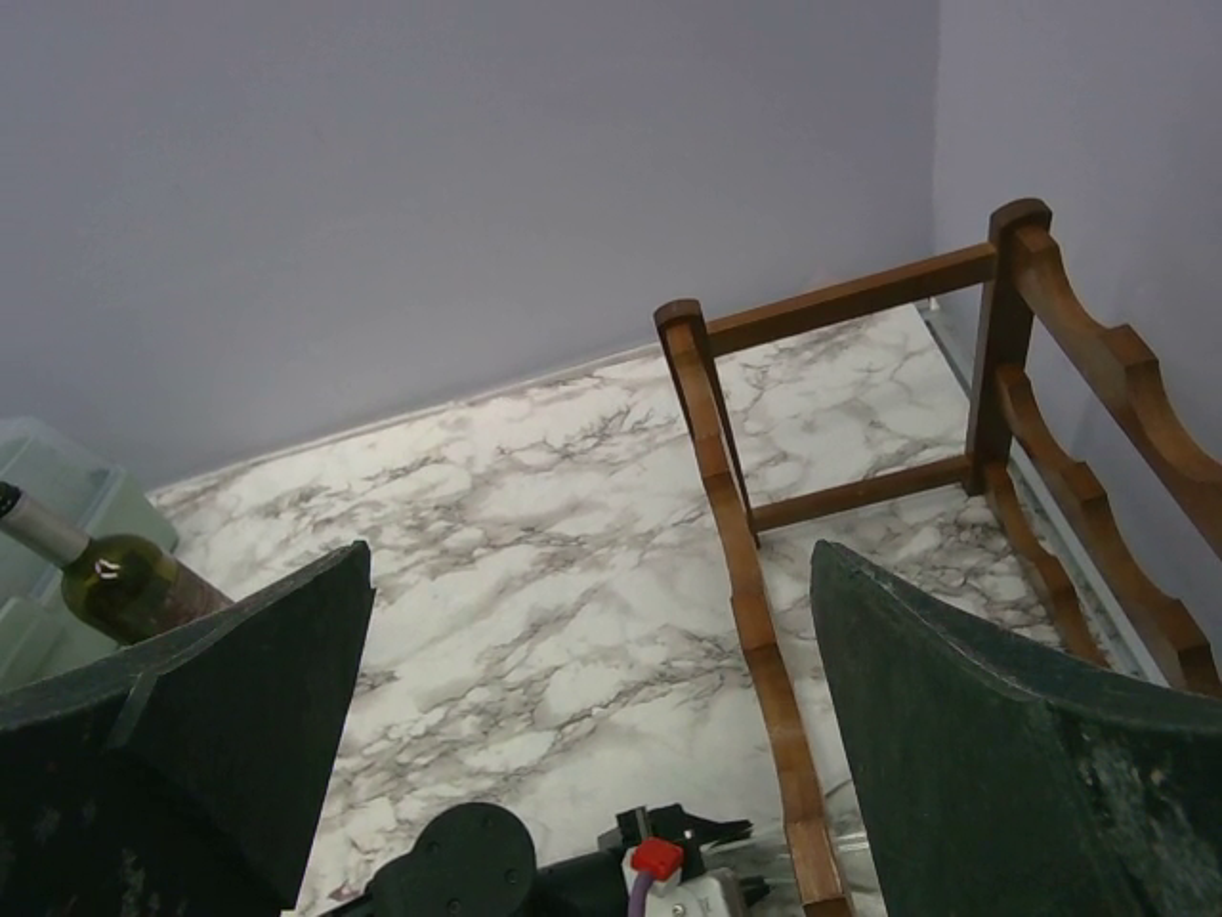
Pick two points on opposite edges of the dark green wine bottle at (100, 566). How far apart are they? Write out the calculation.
Actual span: about 6.4 cm
Opposite edges: (75, 612), (118, 536)
Span in the image = sqrt((118 - 75)^2 + (612 - 536)^2) = 87 px
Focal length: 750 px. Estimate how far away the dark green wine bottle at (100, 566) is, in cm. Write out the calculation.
Distance = focal length * actual span / span in the image = 750 * 6.4 / 87 = 55.2 cm
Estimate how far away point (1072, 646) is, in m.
0.511
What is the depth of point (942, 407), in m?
0.685
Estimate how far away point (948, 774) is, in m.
0.086
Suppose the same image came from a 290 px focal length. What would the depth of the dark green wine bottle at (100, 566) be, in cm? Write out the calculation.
Distance = focal length * actual span / span in the image = 290 * 6.4 / 87 = 21.3 cm
